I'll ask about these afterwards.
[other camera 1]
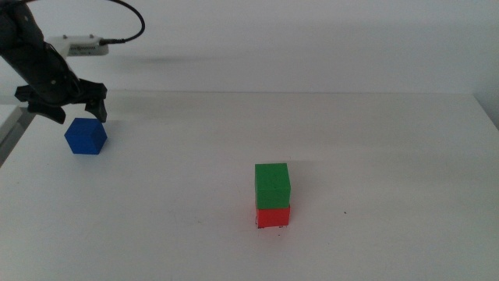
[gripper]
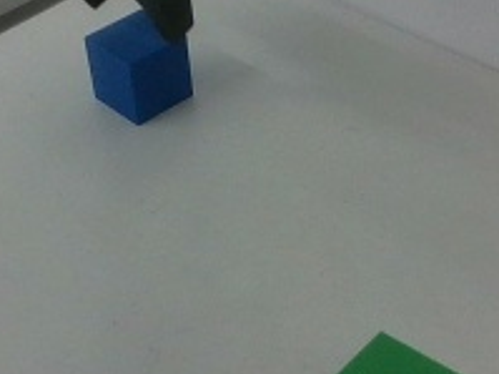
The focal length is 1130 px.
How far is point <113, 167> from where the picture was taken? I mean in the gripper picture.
That's 75.0 cm.

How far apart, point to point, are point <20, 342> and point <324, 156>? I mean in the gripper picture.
approx 24.4 cm

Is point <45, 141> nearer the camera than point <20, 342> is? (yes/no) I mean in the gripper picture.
No

